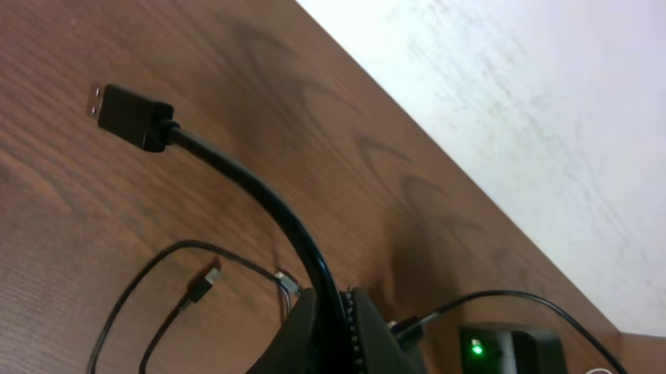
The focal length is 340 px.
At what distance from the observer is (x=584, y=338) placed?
0.724 metres

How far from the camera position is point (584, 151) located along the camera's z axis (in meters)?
0.459

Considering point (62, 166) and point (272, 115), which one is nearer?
point (62, 166)

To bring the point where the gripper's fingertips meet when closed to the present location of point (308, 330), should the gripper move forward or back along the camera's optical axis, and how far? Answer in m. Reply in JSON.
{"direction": "back", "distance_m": 0.027}

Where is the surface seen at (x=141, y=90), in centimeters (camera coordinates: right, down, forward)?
(-17.9, -8.9, 30.9)

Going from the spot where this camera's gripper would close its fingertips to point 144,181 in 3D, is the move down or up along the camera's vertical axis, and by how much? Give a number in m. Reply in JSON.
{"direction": "up", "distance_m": 0.039}

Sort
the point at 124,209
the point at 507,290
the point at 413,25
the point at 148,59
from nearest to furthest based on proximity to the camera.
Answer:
1. the point at 124,209
2. the point at 148,59
3. the point at 413,25
4. the point at 507,290

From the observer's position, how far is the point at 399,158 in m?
0.492

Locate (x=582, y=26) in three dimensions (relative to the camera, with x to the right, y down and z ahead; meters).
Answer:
(0.251, -0.164, 0.340)

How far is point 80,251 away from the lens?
262 mm

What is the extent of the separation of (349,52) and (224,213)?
0.936 ft

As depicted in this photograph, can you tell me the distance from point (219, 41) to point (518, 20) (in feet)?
1.055

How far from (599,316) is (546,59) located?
72.3 cm

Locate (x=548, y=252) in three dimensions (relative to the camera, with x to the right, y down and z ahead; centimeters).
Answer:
(43.5, 13.3, 68.3)

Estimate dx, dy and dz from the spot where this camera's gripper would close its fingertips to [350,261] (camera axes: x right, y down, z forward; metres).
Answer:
(0.019, 0.055, 0.314)

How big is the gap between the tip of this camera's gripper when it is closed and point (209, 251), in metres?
0.253

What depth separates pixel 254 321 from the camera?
32.9 cm

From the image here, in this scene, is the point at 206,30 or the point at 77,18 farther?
the point at 206,30

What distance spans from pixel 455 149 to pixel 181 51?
16.20 inches

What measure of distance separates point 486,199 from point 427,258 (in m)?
0.199

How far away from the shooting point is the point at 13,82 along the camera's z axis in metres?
0.258

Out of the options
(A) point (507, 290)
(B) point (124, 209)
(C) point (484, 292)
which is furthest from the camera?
(A) point (507, 290)

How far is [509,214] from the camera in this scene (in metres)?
0.631

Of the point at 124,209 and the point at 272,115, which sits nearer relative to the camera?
the point at 124,209

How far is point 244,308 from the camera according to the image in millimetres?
326

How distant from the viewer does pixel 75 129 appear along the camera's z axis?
10.83 inches

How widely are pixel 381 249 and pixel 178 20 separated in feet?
1.142
